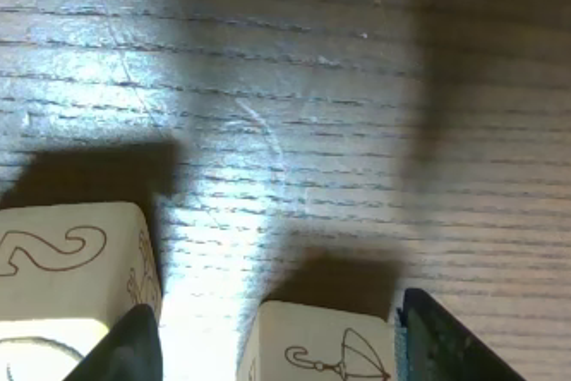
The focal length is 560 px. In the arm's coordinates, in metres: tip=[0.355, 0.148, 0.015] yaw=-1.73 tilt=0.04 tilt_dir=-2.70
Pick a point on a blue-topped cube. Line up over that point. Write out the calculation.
Blue-topped cube: pixel (312, 361)
Going straight down, the gripper lands at: (263, 253)
Offset right in the picture ≈ 0.009 m
Offset up in the picture ≈ -0.014 m
Picture right, in the arm's axes = (cos(yaw), sin(yaw)) = (cos(-1.73), sin(-1.73)) = (-0.159, -0.987)
Picture up, in the arm's axes = (-sin(yaw), cos(yaw)) = (0.987, -0.159)
Move = offset right × picture right + offset up × picture up = 0.009 × (-0.159, -0.987) + (-0.014) × (0.987, -0.159) = (-0.015, -0.007) m
Target = tip + move = (0.355, 0.148) + (-0.015, -0.007) = (0.340, 0.141) m
Distance to move = √((-0.015)² + (-0.007)²) = 0.017 m
Lined up already (within 0.02 m)? 0.017 < 0.02, so yes
